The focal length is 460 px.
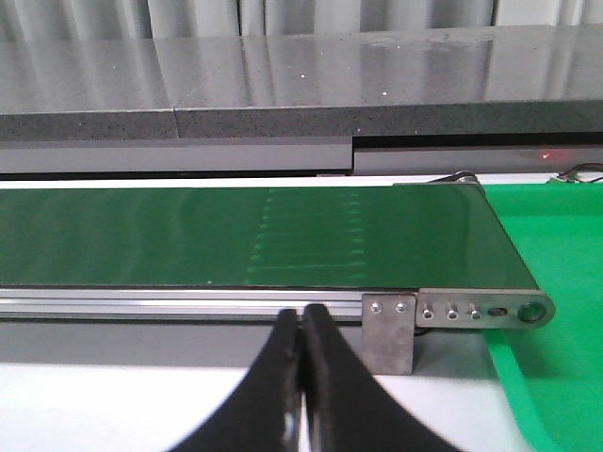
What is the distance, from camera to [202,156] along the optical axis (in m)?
0.613

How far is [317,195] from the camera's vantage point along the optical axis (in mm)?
408

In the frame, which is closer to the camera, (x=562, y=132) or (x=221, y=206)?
(x=221, y=206)

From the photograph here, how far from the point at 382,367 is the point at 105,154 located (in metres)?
0.474

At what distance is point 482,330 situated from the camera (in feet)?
1.007

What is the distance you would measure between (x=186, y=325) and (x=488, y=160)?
1.397 feet

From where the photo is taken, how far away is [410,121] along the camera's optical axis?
55.4 centimetres

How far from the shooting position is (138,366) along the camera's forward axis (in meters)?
0.338

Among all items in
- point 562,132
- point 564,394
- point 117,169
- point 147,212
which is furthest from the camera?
point 117,169

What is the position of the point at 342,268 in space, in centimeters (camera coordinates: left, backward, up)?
(-2.9, -31.1, -3.6)

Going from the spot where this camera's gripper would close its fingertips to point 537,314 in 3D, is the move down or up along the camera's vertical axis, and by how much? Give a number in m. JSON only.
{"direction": "down", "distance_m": 0.028}

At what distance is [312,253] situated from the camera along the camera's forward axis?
0.328 meters

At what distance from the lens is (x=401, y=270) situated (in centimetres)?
30.6

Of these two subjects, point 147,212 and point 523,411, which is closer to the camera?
point 523,411

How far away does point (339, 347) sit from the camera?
9.0 cm

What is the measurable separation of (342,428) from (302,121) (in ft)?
1.708

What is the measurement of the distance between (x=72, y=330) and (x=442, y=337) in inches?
11.45

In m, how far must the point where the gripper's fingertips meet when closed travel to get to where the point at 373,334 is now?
0.199

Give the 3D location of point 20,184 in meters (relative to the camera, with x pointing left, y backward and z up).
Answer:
(0.377, -0.635, 0.042)

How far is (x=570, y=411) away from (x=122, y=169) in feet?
1.846

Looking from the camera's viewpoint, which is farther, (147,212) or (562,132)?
(562,132)

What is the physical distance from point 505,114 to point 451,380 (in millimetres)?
350

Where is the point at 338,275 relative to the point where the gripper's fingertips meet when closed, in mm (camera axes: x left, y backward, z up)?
(-23, -188, -8)

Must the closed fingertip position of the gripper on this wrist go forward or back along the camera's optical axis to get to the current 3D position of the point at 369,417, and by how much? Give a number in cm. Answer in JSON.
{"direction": "back", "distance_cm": 4.8}

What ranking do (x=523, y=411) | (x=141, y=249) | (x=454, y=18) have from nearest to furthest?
(x=523, y=411)
(x=141, y=249)
(x=454, y=18)

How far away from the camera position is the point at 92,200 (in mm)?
418

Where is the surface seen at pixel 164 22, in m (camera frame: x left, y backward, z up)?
(0.335, -1.169, 0.483)
